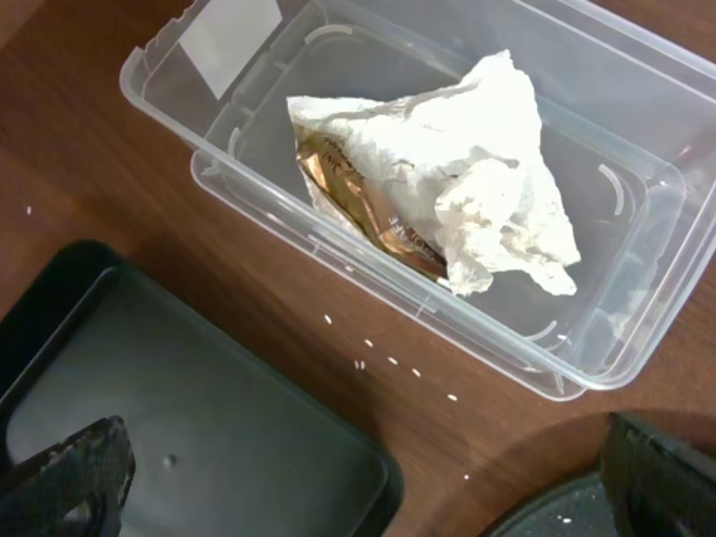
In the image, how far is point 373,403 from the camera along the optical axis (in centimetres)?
32.7

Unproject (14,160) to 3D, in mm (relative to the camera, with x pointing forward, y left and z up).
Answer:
(393, 276, 87)

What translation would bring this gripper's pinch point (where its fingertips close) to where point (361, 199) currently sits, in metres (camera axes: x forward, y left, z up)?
(0.221, -0.001, 0.079)

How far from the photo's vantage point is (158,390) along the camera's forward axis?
0.34 m

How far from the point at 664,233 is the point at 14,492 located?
37.5 centimetres

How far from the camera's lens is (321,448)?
12.63 inches

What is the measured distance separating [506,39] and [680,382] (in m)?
0.26

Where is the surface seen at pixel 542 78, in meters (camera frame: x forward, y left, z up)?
(0.342, -0.132, 0.136)

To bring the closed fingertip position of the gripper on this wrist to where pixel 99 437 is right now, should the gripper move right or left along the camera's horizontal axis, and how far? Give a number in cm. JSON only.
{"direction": "left", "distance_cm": 4.7}

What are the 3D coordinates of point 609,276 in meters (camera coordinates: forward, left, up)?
(0.332, -0.175, -0.006)

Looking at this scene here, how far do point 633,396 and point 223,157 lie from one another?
0.985ft

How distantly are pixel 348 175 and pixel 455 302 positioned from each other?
0.12m

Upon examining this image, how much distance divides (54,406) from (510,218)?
0.34 m

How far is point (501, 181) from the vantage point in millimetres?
327

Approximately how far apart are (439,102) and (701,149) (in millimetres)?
169

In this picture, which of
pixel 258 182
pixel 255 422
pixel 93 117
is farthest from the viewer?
pixel 93 117

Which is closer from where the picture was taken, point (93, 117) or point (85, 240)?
point (85, 240)

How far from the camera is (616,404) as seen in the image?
31.5cm

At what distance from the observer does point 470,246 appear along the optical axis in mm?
303

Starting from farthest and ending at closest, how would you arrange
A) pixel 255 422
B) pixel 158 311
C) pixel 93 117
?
pixel 93 117 → pixel 158 311 → pixel 255 422

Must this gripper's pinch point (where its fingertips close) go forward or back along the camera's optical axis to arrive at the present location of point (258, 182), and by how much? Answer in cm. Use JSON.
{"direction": "forward", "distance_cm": 17.3}

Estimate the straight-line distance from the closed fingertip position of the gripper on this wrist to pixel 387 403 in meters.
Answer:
0.24

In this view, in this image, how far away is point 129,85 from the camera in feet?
0.91

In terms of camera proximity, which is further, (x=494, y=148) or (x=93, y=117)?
(x=93, y=117)

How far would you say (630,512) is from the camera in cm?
8.4

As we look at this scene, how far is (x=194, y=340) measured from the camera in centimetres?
34.4
